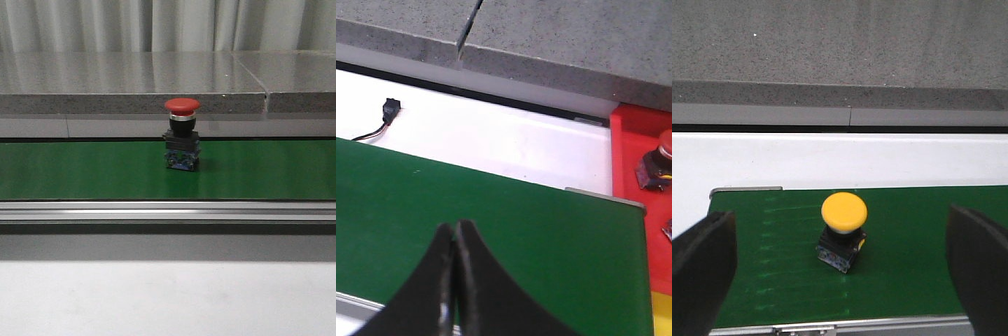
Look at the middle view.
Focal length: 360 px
How far is the red button at pixel (660, 159) displaced sideways from the gripper fingers?
A: 0.229m right
B: 0.229m left
A: 0.229m right

In the direction the gripper is pointing, how far off is the red button at pixel (660, 159)?
A: 0.282m
B: 0.429m
A: 0.282m

